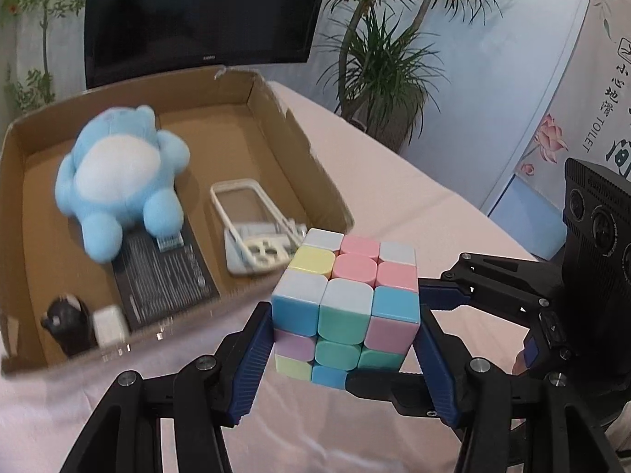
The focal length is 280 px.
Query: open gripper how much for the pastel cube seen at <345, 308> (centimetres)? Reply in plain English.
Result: The breadth of the pastel cube seen at <345, 308> is about 1.8 centimetres.
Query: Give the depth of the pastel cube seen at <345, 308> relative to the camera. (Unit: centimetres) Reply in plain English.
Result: In this image, the depth of the pastel cube seen at <345, 308> is roughly 9.5 centimetres.
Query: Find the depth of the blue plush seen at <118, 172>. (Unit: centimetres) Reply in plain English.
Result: The camera sees the blue plush seen at <118, 172> at a depth of 19.8 centimetres.
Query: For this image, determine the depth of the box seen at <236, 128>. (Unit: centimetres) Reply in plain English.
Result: The box seen at <236, 128> has a depth from the camera of 40.5 centimetres.
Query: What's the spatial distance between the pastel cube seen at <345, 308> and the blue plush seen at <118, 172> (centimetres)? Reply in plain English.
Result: The blue plush seen at <118, 172> lies at a distance from the pastel cube seen at <345, 308> of about 24.6 centimetres.
